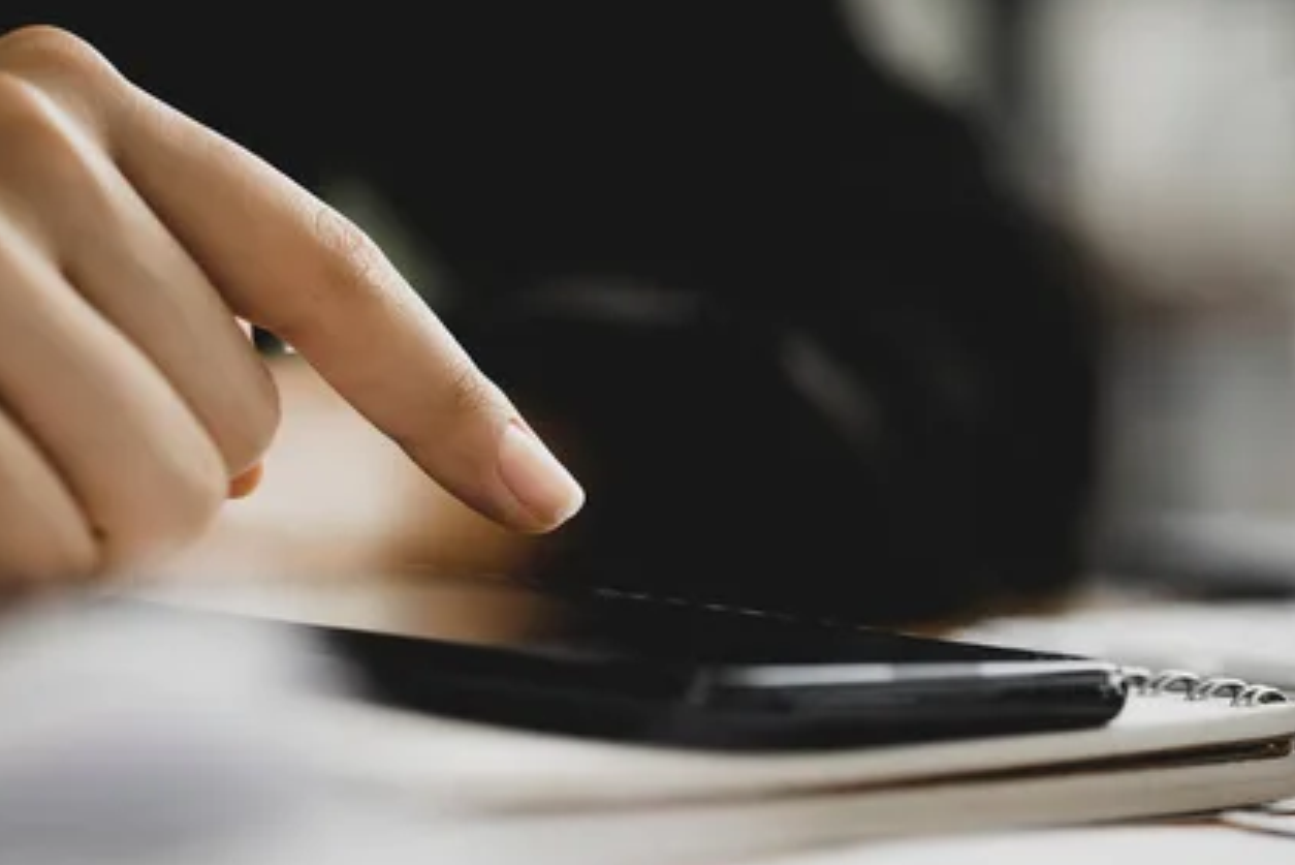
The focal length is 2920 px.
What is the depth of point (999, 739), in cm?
47.9
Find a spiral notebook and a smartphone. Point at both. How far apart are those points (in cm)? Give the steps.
Spiral notebook: at (800, 792), depth: about 45.7 cm
Smartphone: at (723, 677), depth: about 45.3 cm
Gap across the image: about 2.2 cm
Depth gap = 45.7 - 45.3 = 0.4 cm
Distance = sqrt(gap across the image^2 + depth gap^2) = sqrt(2.2^2 + 0.4^2) = 2.2 cm
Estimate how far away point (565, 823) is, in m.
0.438
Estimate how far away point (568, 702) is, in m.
0.462
